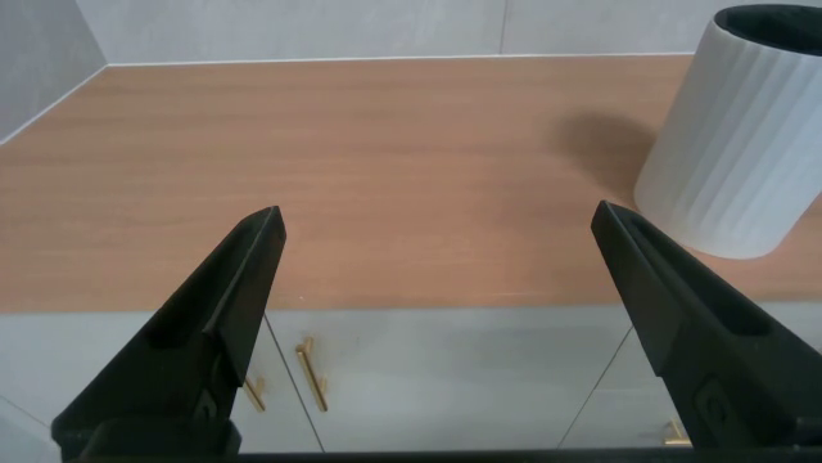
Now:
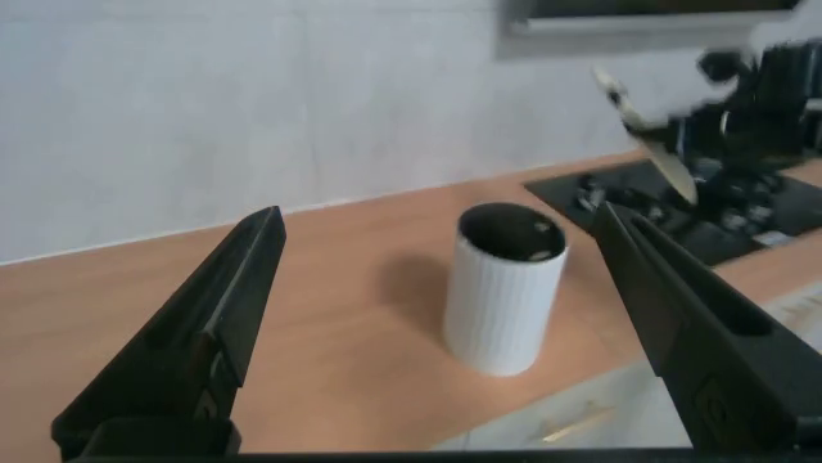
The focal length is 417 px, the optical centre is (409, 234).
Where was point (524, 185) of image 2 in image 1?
hidden
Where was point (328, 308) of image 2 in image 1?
[491, 144]
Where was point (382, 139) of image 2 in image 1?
out of view
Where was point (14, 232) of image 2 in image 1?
[215, 35]
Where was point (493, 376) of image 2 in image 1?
[702, 252]
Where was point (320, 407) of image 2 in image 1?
[465, 229]
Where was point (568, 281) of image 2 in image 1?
out of view
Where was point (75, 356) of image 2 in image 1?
[241, 138]
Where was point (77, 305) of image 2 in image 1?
[252, 102]
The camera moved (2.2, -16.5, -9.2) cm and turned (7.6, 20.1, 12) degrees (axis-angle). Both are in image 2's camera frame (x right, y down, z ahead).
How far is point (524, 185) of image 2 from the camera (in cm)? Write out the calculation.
In image 1: hidden, so can't triangulate
Depth by eye ~ 103.6 cm
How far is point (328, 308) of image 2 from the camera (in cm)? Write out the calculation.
In image 1: (491, 144)
Lens distortion: small
With the camera's turn undone = (491, 144) rotated by (-7.6, -20.1, -12) degrees = (329, 201)
Parallax in y = 201 - 308 = -107 px
Pixels from centre = 201 - 234 = -33 px
Depth = (focal length * move down - pixels from centre * move ahead) / parallax = (417 * (-16.5) - (-33) * (-9.2)) / (-107) = (-6880.5 - 303.6) / (-107) = -7184.1 / (-107) = 67.1 cm
